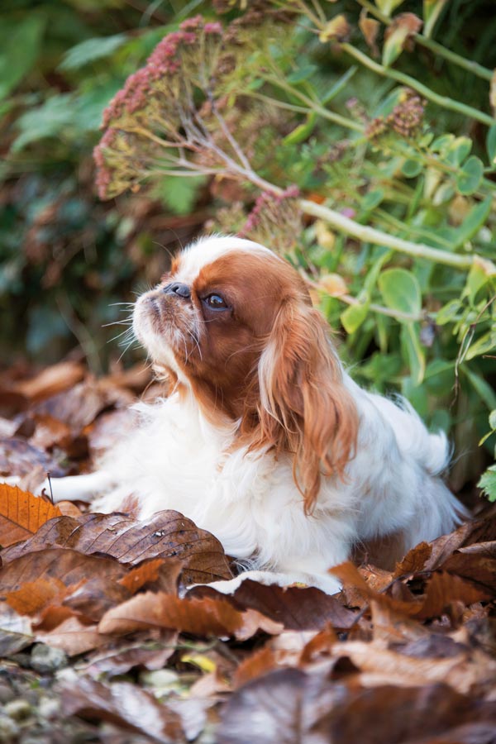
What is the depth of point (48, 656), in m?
1.743
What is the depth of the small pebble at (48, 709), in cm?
154.5
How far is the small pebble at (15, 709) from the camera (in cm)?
152.1
